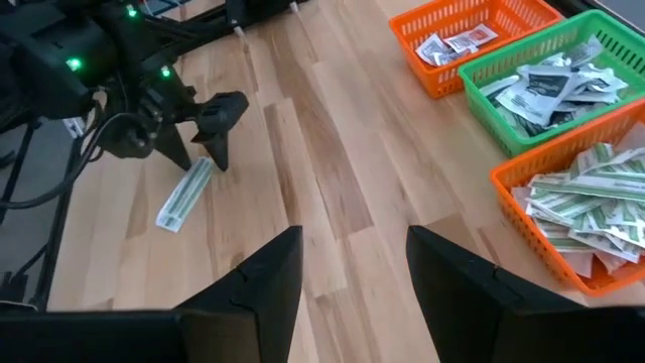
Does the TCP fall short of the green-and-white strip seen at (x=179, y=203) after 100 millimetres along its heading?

Yes.

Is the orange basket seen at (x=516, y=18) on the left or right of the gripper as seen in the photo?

I'd say right.

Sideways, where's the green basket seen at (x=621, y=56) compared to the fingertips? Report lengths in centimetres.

Approximately 27.0 centimetres right.

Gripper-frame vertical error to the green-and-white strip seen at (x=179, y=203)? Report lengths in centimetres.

The gripper's vertical error to the green-and-white strip seen at (x=179, y=203), expressed in its own frame, is 11.6 centimetres down.

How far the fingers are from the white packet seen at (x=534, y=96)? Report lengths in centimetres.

About 28.3 centimetres from the white packet seen at (x=534, y=96).

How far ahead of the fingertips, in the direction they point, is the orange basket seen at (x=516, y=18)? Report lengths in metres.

Around 0.336 metres forward.

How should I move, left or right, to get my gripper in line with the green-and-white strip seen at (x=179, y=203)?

Going by the photo, left.

